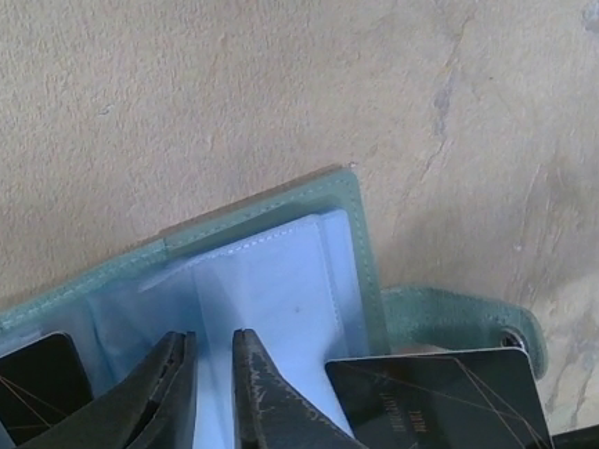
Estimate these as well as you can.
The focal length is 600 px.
Q: what depth is point column 327, row 187 at
A: 16.8 cm
Q: What distance separates point column 318, row 26 from the camera?
A: 15.8 cm
Q: How far away does point column 288, row 13 sit from the point where this was shot?
A: 15.3 cm
